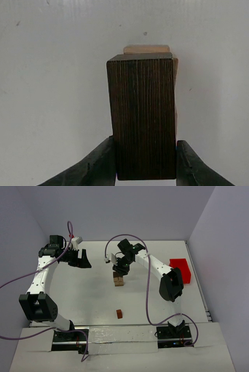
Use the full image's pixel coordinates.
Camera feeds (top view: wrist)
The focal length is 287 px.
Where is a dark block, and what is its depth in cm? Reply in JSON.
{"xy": [143, 107], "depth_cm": 13.3}
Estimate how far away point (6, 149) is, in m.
0.287
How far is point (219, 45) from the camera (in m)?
0.253
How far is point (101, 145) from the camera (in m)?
0.132
